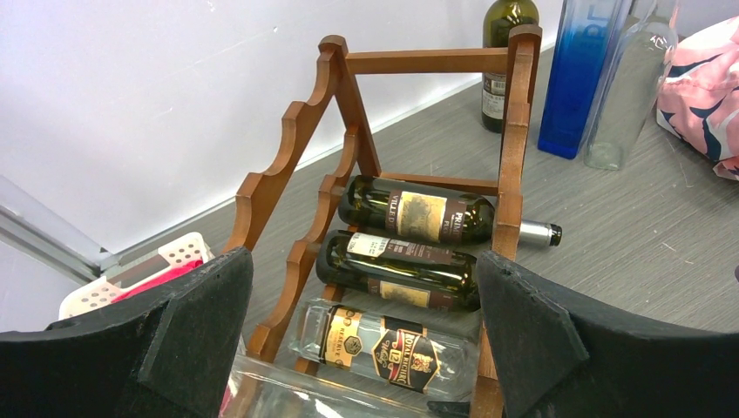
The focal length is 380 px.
With respect to the whisky label at pixel 403,353, what is the relative position of the wine rack at pixel 514,60 along the camera's left/right, up/down and forward/back axes? (Unit: m) A rough figure will do. Use signs: + is right and down and forward.
[+0.10, -0.29, -0.02]

In this photo, which way must the whisky label travel vertically to reach the wine bottle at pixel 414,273: up or down?
up

Along the gripper's pointing axis, does a displacement of 0.2 meters bring the fingertips beyond the plane level with the wine bottle? Yes or no?
yes

Which lateral direction increases the gripper's distance from the wine bottle?
left

